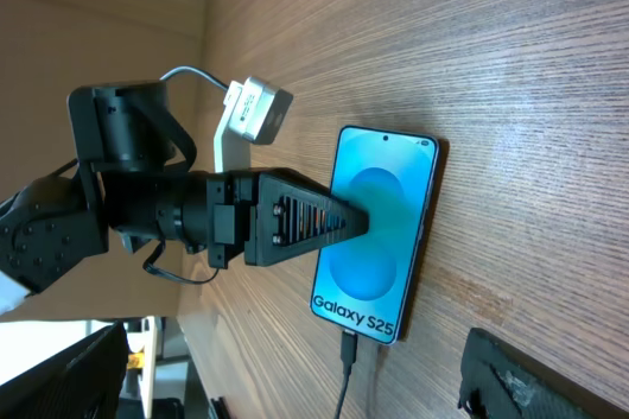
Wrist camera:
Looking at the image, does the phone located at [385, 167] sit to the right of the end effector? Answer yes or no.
yes
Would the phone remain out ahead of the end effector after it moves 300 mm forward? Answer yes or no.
no
